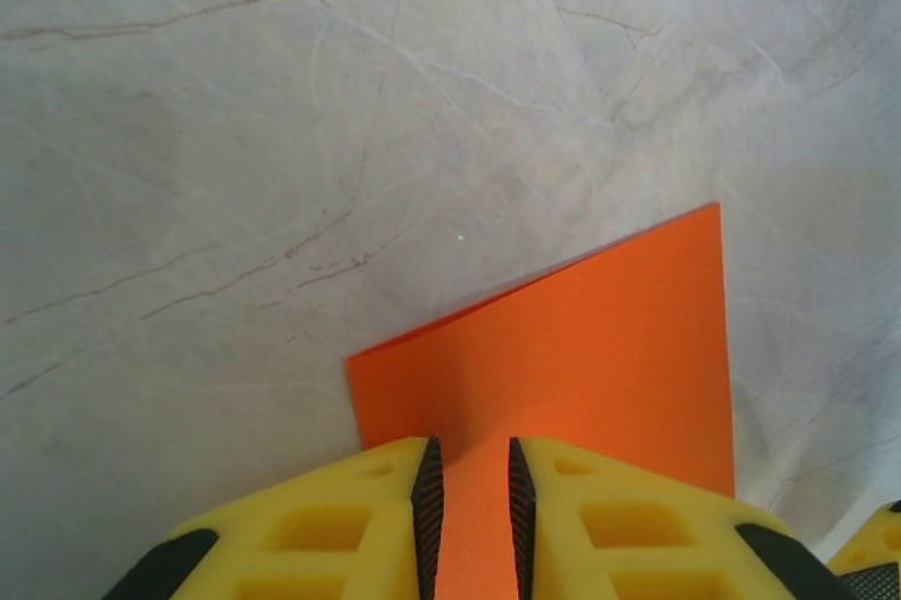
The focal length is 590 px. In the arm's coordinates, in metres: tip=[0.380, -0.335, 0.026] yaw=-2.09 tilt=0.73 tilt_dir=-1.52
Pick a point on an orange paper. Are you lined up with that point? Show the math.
Orange paper: pixel (596, 347)
Spot straight below the gripper: (454, 454)
Error right in the image ≈ 0.033 m
Error up in the image ≈ 0.013 m
Image right, in the arm's axes = (cos(yaw), sin(yaw)) = (cos(-2.09), sin(-2.09)) = (-0.496, -0.868)
Image up, in the arm's axes = (-sin(yaw), cos(yaw)) = (0.868, -0.496)
Move = error right × image right + error up × image up = 0.033 × (-0.496, -0.868) + 0.013 × (0.868, -0.496) = (-0.005, -0.035) m
Goal = tip + move = (0.380, -0.335) + (-0.005, -0.035) = (0.375, -0.370) m
Length of the move = √((-0.005)² + (-0.035)²) = 0.035 m
Lined up (within 0.02 m)? 0.035 ≥ 0.02, so no
